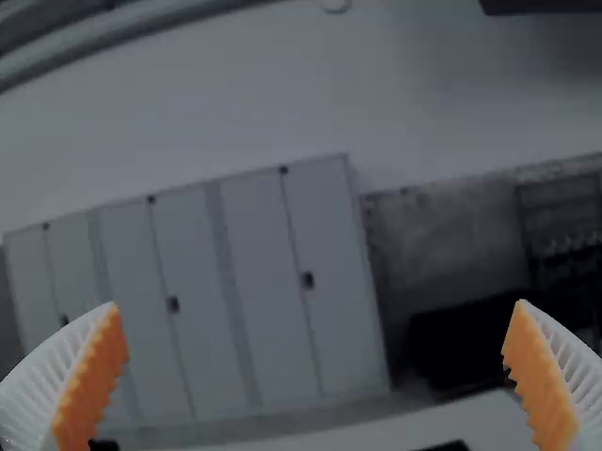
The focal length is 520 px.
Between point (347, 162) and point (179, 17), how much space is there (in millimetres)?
1895

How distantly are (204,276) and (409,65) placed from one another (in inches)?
89.97

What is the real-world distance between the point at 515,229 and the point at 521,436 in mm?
3301

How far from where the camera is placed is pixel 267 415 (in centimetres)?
357.0

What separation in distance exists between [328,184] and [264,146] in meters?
0.648

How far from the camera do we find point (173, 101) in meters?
3.881

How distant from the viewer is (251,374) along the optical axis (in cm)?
356.2

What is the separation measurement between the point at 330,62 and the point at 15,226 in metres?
3.012

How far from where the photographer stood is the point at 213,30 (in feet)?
12.855

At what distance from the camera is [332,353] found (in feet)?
11.605

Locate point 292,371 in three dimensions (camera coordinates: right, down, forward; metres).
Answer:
(-0.110, 0.957, 3.552)

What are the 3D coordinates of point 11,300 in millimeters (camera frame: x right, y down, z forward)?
(-2493, 549, 3670)

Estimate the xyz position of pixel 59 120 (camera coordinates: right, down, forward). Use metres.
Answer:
(-2.128, -0.983, 3.889)

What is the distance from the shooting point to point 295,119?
3.885 meters

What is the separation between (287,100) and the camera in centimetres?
389.2

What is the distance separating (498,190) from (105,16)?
3.619m

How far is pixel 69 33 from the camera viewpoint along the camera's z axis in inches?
149.87

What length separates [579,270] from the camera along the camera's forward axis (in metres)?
3.601
